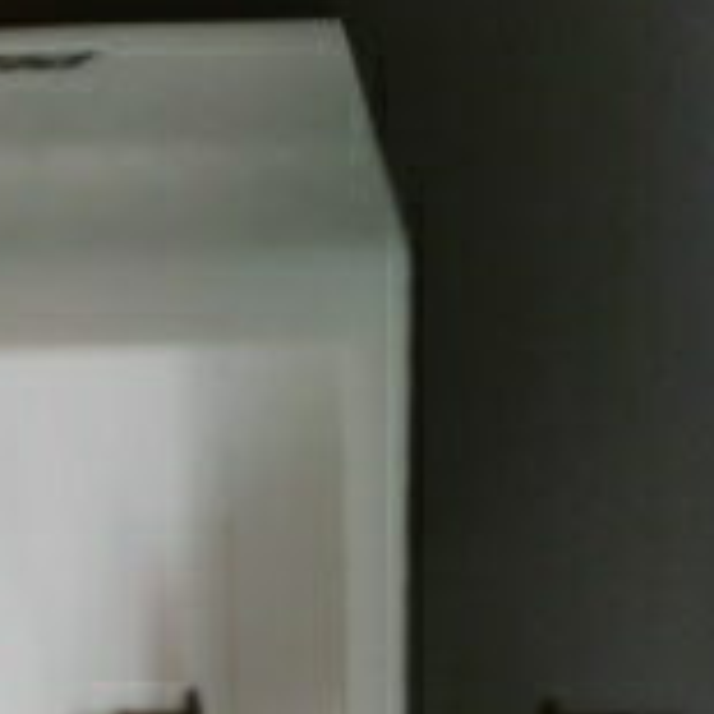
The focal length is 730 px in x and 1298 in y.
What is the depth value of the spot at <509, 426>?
~0.190 meters.

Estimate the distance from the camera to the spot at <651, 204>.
~0.183 meters.

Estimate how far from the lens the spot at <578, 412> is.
~0.191 meters.

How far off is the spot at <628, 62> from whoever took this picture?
~0.177 meters.

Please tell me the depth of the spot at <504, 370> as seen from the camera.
~0.188 meters.

